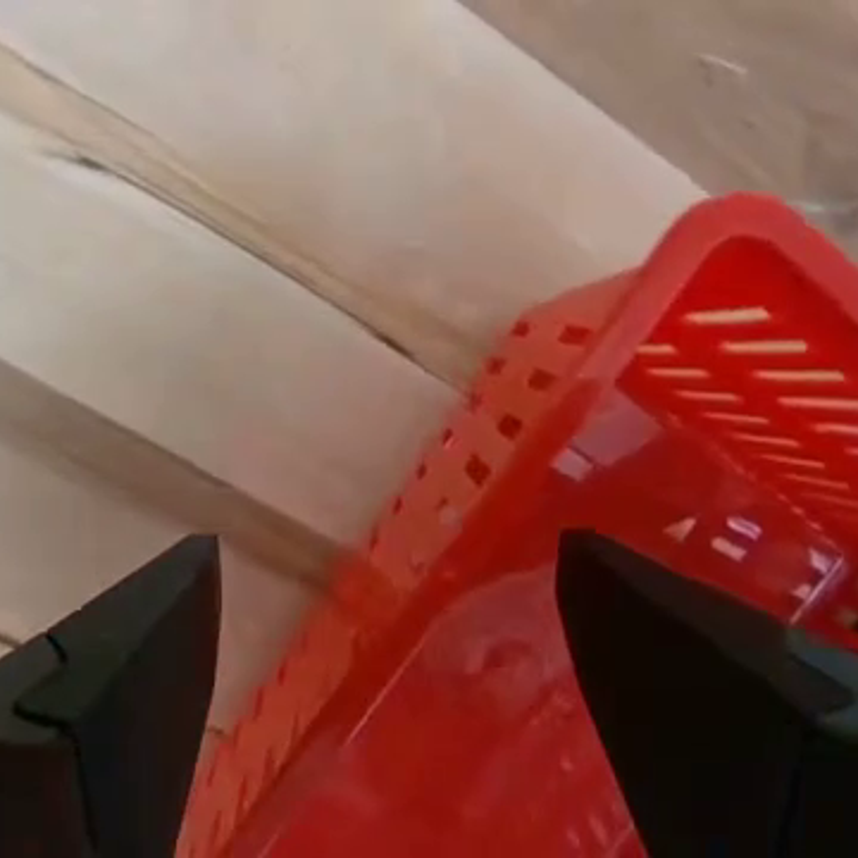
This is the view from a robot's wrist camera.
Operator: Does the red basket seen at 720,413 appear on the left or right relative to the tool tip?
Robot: right
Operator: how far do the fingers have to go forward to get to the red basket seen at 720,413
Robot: 28 mm
